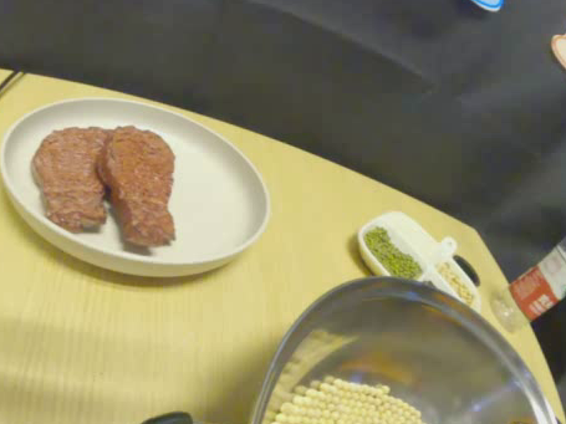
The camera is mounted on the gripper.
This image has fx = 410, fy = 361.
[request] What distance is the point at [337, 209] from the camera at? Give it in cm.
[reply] 47.1 cm.
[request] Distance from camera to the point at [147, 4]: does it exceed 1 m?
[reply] No.
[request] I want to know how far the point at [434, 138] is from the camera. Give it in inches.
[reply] 24.5 in.
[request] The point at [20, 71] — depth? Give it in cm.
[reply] 41.3 cm.
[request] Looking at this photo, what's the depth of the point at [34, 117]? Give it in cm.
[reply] 28.5 cm.
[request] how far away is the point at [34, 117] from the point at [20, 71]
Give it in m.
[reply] 0.217 m.
